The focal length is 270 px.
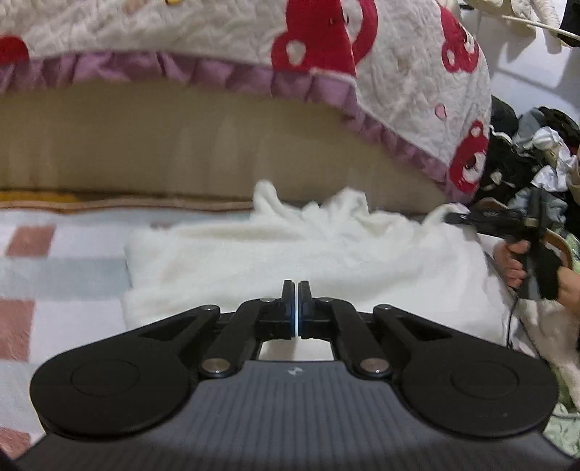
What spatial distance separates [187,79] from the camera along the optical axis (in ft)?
1.045

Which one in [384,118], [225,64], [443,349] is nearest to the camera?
[443,349]

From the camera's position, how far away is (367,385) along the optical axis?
54 millimetres

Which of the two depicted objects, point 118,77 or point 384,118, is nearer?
point 118,77

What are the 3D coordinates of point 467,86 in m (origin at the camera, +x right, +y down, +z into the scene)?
(0.467, -0.370, 0.542)

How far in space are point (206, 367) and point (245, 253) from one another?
244 mm

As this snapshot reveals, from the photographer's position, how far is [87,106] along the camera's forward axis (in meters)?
0.276

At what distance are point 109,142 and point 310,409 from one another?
16.77 inches

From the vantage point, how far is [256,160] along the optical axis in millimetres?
453

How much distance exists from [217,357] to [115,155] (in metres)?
0.398

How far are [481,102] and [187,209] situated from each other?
838mm

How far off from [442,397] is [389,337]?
36mm

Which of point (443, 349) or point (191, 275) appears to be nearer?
point (443, 349)

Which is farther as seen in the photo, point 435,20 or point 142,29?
point 435,20

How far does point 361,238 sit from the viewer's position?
0.421 metres

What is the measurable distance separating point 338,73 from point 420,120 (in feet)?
0.909

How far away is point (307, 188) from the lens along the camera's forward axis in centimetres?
53.2

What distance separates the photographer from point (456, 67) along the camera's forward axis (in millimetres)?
502

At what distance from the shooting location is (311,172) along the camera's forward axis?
1.685 feet

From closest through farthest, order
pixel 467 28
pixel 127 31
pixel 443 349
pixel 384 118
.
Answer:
pixel 443 349 < pixel 127 31 < pixel 384 118 < pixel 467 28

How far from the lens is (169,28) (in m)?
0.258

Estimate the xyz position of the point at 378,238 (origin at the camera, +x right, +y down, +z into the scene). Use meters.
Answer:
(0.142, 0.024, 0.433)

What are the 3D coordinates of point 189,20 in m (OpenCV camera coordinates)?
(-0.140, -0.274, 0.264)
